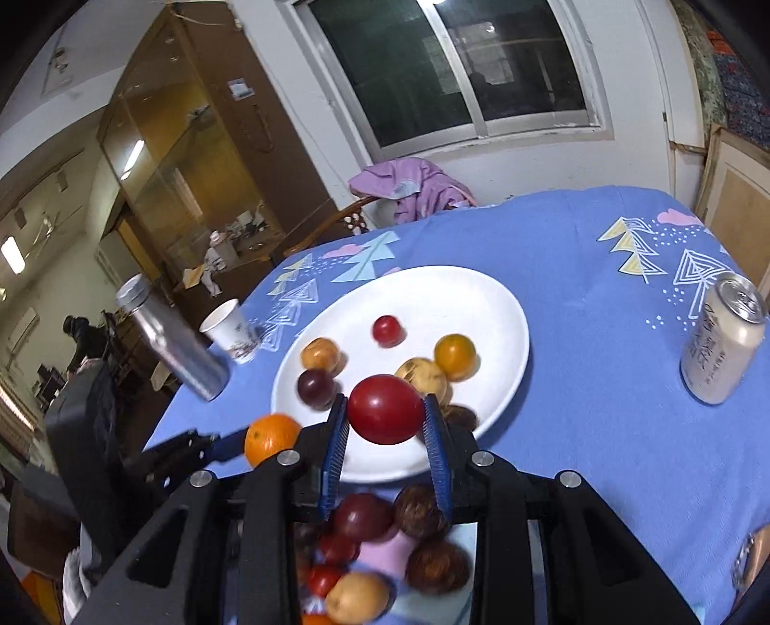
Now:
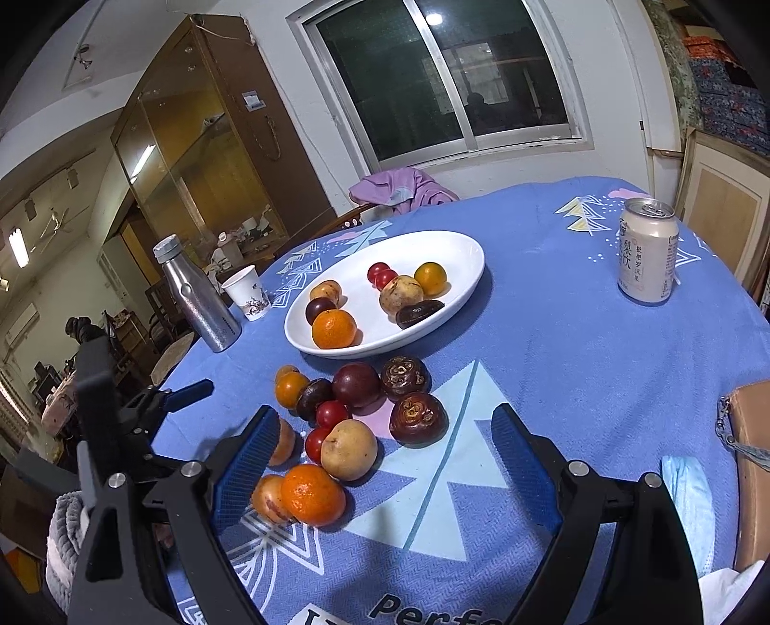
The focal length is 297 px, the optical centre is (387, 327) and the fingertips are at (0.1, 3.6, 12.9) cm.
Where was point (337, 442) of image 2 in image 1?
[341, 601]
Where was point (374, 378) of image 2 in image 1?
[385, 515]
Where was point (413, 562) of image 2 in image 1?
out of view
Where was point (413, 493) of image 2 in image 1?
out of view
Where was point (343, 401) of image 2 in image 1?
[349, 538]
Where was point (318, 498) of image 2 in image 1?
out of view
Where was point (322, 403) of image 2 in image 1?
[323, 537]
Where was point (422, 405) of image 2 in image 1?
[444, 563]
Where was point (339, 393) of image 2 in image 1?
[342, 531]
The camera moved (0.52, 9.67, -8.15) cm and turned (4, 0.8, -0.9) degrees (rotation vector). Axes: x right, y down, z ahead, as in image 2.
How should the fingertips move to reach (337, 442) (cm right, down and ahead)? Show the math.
Same point in image 1: (341, 601)
Lens distortion: too large to triangulate
Depth by eye ~ 18.6 cm
Right of the camera ~ -3.3 cm
Down from the camera ~ 7.6 cm
Offset = (right, down, depth) - fingertips = (-3.3, 7.6, 18.6) - (0.1, 3.6, 12.9) = (-3.4, 4.0, 5.7) cm
Between the fingers? no
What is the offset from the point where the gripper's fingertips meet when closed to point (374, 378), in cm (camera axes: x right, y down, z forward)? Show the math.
Same point in image 1: (385, 515)
Lens distortion: too large to triangulate
Depth by eye ~ 24.4 cm
Right of the camera = (x - centre x) * depth / focal length = (374 - 387) * 24.4 / 297 = -1.1 cm
Down from the camera = (y - centre y) * depth / focal length = (378 - 327) * 24.4 / 297 = 4.2 cm
Offset = (right, down, depth) - fingertips = (-1.1, 4.2, 24.4) - (0.1, 3.6, 12.9) = (-1.2, 0.6, 11.5) cm
Between the fingers? no
